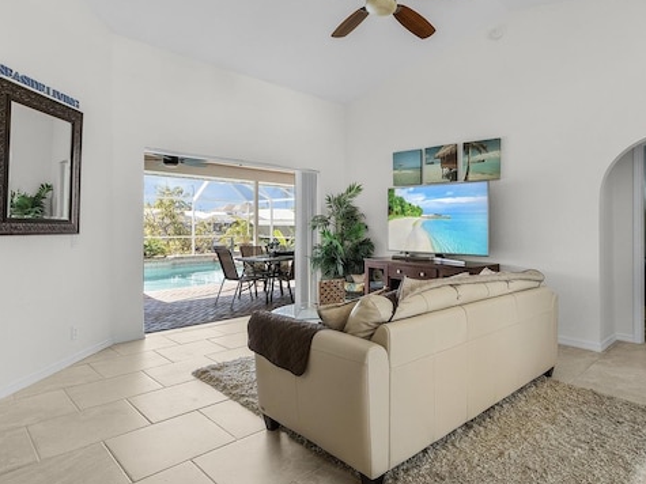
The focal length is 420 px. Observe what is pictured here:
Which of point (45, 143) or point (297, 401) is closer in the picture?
point (297, 401)

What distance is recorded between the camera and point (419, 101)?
531 cm

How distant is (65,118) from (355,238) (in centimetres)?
362

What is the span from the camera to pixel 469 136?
15.6 ft

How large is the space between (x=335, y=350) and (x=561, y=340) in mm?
3274

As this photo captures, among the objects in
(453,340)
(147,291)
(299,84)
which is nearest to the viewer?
(453,340)

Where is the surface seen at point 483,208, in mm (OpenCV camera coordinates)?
(1760, -366, 4381)

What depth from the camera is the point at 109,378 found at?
11.4 feet

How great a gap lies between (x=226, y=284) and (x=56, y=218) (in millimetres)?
5267

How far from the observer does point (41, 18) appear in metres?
3.46

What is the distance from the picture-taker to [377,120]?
590 centimetres

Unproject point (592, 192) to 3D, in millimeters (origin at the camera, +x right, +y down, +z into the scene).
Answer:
(2596, -479, 3750)

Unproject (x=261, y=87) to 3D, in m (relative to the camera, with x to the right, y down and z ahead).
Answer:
(-0.77, -2.01, 5.50)

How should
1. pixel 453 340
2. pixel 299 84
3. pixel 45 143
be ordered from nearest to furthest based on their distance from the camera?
1. pixel 453 340
2. pixel 45 143
3. pixel 299 84

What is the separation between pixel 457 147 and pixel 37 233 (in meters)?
4.17

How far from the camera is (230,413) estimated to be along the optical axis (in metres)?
2.76

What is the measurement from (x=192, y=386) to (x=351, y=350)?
1898 millimetres

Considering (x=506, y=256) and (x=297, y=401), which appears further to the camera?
(x=506, y=256)

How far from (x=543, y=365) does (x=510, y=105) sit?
281 cm

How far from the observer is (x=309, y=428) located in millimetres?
2117

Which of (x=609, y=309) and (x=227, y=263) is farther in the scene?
(x=227, y=263)

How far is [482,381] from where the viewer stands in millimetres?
2356

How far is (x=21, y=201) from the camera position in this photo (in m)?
3.29
